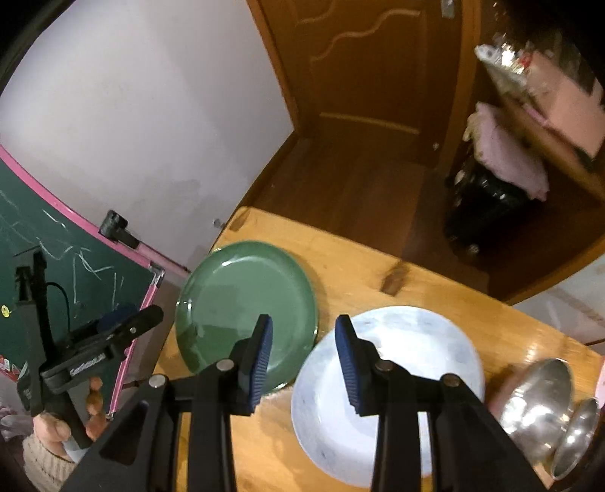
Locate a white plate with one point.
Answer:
[397, 360]

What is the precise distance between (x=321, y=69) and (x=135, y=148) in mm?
867

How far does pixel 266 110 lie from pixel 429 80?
2.607 ft

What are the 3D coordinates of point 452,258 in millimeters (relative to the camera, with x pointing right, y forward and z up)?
(649, 856, 8)

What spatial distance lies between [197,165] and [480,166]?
3.385 ft

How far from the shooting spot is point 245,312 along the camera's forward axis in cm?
24.9

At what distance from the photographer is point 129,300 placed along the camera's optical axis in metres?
0.42

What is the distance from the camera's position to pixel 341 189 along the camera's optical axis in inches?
43.74

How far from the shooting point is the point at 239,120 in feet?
2.87

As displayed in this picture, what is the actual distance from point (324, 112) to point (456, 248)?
3.153ft

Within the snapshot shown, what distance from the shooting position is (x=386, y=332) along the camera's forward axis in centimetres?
20.0

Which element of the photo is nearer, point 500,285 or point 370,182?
point 500,285

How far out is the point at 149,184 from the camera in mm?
639

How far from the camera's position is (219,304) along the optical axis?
10.24 inches

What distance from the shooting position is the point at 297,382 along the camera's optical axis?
0.18m

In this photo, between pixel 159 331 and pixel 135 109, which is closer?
pixel 135 109

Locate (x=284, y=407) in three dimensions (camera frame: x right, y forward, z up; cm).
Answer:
(-1.9, 20.6, -15.3)

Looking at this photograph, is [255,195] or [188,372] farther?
[255,195]
